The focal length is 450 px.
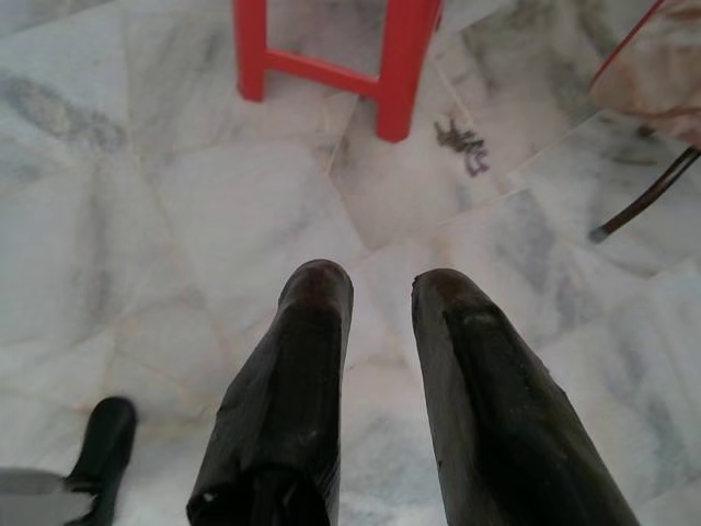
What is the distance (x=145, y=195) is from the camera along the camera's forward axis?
2.481 ft

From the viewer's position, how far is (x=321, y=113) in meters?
0.82

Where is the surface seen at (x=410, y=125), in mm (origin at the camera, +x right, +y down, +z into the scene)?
(112, -246, 824)

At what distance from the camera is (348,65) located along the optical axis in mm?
870

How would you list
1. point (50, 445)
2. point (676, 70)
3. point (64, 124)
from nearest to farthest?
point (676, 70)
point (50, 445)
point (64, 124)

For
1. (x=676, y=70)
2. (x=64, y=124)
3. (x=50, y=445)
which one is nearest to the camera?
(x=676, y=70)

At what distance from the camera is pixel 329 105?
83.0 cm

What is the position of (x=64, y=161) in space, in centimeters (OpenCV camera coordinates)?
(-50.3, -16.6, 76.6)

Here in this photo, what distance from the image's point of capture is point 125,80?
821 mm

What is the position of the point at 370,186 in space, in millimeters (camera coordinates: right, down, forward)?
(36, -125, 786)

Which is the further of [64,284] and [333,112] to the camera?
[333,112]

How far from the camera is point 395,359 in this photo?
70.7 centimetres

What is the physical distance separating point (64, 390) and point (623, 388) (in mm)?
893

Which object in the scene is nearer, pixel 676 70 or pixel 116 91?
pixel 676 70

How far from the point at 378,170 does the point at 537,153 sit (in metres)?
0.31

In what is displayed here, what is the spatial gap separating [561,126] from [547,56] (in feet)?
0.54

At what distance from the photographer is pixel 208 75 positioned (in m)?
0.84

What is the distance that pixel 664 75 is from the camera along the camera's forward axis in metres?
0.52

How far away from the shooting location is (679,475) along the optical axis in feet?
2.26

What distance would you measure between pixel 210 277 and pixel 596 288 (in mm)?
665

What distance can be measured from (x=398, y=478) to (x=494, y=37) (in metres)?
0.86

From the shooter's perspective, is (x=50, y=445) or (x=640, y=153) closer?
(x=50, y=445)

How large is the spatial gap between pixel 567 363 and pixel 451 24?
69.9 centimetres
